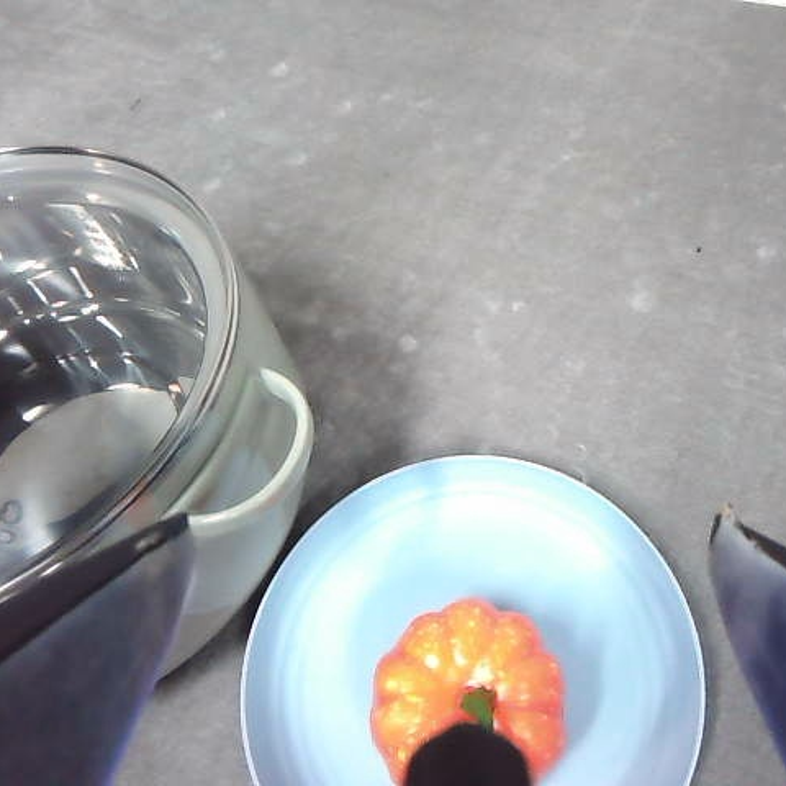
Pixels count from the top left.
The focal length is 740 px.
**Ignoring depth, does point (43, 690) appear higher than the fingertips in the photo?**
no

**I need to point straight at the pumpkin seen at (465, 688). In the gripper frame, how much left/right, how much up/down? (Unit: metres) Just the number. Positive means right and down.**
+0.004, +0.136

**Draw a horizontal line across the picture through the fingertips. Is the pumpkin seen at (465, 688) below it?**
yes

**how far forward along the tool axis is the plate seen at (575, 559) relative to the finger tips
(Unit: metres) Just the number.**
0.190

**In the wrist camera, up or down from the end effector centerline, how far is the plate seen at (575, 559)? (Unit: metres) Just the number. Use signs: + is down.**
+0.134

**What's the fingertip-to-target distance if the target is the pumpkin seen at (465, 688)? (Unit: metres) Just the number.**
0.174

